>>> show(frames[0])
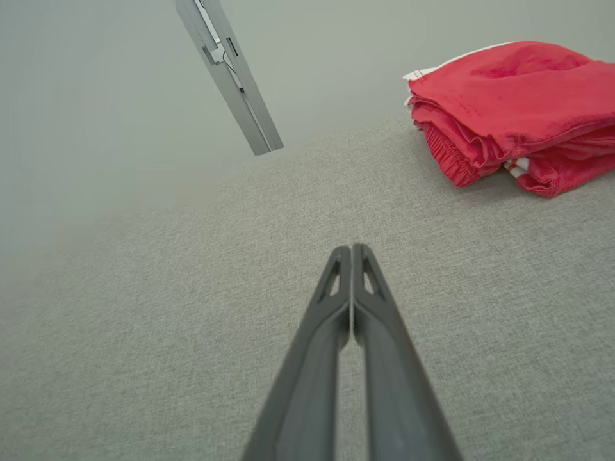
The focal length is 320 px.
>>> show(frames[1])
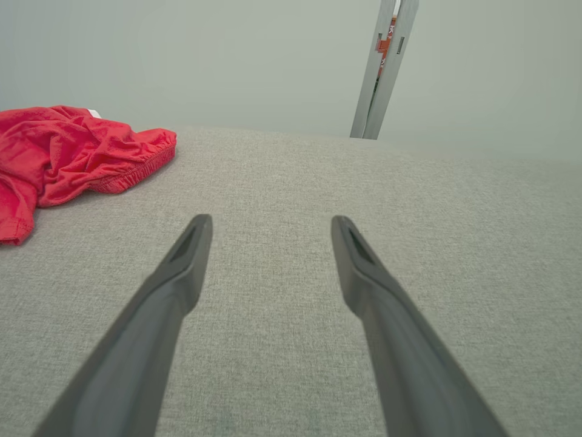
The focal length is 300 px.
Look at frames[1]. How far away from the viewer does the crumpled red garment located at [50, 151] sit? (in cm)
26.2 cm
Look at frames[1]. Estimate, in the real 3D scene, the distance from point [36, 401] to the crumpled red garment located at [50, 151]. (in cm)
22.5 cm
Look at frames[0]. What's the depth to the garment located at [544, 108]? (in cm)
19.5 cm
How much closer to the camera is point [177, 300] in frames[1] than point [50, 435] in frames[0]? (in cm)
14.6 cm
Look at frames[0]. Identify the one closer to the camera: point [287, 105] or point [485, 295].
Point [485, 295]
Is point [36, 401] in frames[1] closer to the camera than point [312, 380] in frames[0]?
No
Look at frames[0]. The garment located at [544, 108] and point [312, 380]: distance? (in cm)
23.6 cm
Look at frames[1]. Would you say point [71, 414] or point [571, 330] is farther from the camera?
Point [571, 330]
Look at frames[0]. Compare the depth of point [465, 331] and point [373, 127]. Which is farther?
Point [373, 127]
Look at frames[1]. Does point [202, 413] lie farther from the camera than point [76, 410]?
Yes
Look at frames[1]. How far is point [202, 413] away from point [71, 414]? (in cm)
13.5 cm
